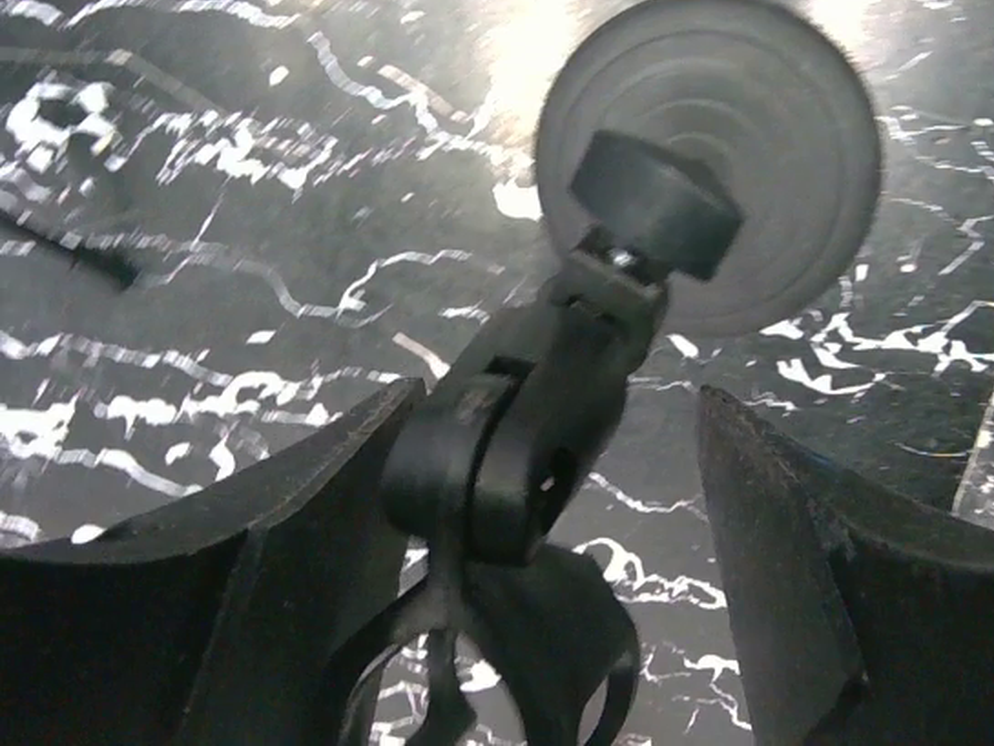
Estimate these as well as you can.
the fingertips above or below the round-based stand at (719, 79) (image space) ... Below.
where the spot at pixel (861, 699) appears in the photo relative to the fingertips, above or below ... Below.
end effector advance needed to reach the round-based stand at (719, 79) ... 136 mm.
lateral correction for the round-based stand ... Right.
